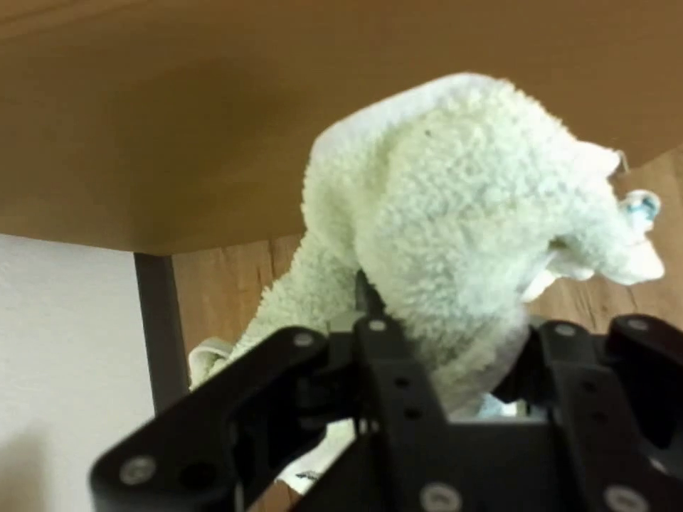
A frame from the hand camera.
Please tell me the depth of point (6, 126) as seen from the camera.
about 25.8 cm

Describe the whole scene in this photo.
A black gripper reaches in from the bottom of the view and holds a bunched, pale, fluffy cloth. Beneath it is a wood-look floor, with a large plain brown surface across the top. A white surface and a dark strip are at the left.

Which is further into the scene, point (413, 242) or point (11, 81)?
point (11, 81)

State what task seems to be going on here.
The gripper seems to be picking up or moving a piece of fabric.

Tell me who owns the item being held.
I can't tell from the photo who owns it.

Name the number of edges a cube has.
A cube has twelve edges.

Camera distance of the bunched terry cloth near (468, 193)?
about 12.8 cm

